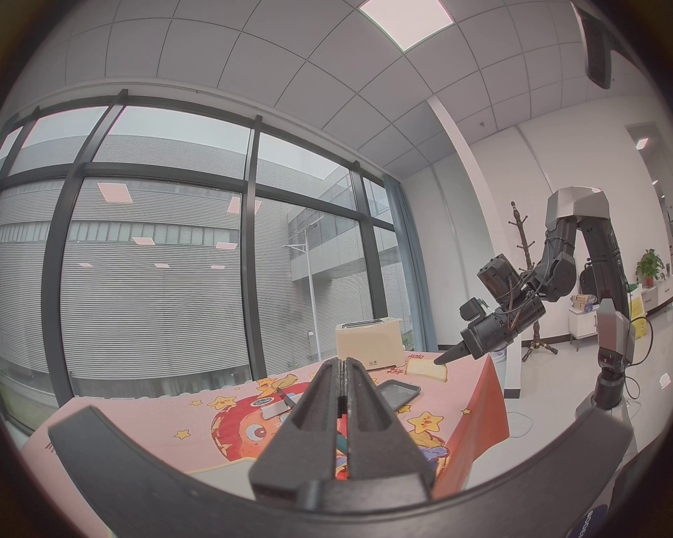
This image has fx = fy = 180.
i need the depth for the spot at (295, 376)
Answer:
It's about 56.2cm away.
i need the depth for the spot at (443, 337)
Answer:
It's about 246.0cm away.
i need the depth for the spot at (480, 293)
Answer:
It's about 206.9cm away.
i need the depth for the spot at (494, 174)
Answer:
It's about 182.5cm away.
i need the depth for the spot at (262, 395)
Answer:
It's about 42.2cm away.
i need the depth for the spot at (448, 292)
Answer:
It's about 243.1cm away.
